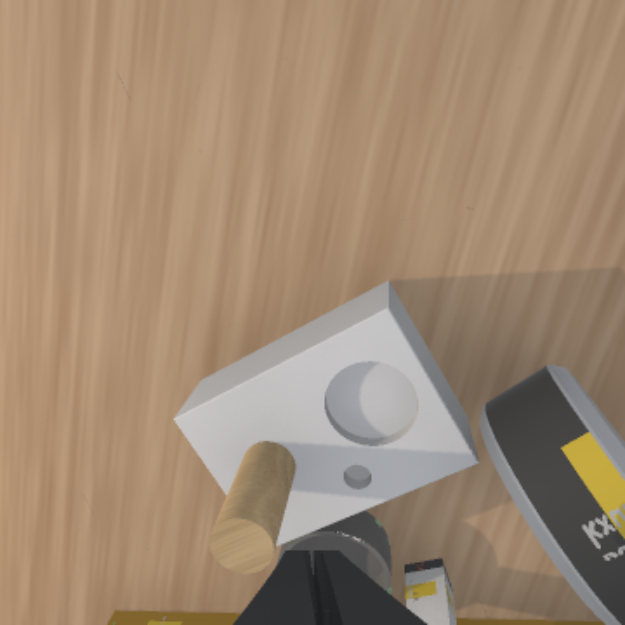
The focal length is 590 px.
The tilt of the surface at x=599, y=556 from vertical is 75 deg.
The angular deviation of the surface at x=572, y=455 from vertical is 40 deg.
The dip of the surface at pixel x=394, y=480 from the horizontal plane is 0 deg.
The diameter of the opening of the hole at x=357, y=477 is 1.1 cm.
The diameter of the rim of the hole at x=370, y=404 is 3.4 cm.
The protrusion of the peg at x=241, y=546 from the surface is 4.6 cm.
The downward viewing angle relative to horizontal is 71 deg.
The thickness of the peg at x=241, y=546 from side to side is 2.1 cm.
